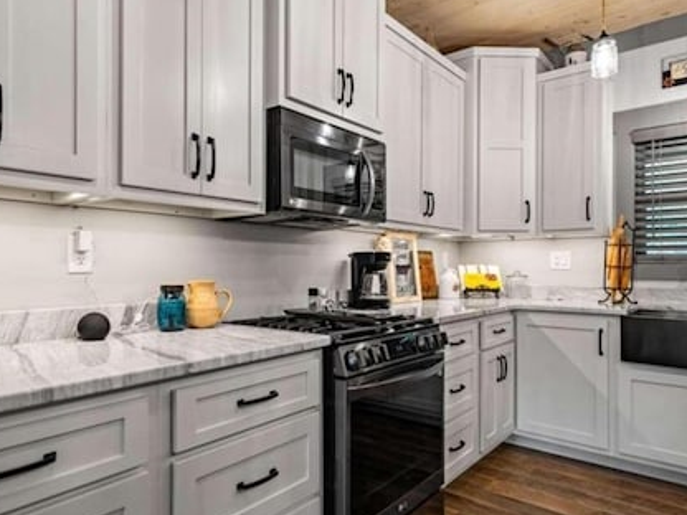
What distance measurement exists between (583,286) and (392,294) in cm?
155

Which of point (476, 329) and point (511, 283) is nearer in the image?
point (476, 329)

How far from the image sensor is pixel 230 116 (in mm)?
1843

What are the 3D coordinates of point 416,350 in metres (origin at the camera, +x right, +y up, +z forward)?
(0.29, -0.38, 2.10)

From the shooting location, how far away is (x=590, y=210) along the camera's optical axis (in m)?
3.50

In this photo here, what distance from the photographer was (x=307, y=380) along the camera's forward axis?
165cm

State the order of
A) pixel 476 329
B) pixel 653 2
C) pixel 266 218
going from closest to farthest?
pixel 266 218 → pixel 476 329 → pixel 653 2

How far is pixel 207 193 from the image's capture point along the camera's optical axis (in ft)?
5.76

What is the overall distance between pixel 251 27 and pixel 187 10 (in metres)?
0.30

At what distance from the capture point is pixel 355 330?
6.16ft

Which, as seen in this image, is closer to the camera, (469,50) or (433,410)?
(433,410)

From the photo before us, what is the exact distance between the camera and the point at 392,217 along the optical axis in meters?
2.86

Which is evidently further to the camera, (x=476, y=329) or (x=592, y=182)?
(x=592, y=182)

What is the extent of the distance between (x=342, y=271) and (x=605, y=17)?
2419 mm

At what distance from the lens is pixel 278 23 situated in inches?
78.5

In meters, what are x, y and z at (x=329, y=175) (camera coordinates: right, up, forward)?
(-0.07, 0.35, 2.21)

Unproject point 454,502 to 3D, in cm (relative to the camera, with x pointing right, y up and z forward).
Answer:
(54, -120, 250)

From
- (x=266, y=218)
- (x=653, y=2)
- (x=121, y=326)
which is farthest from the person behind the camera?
(x=653, y=2)

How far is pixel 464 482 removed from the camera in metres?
2.74

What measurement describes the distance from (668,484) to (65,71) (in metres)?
3.38

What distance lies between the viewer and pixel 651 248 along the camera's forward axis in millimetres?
3494

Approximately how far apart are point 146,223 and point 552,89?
2931 mm

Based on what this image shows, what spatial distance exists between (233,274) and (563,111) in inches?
102
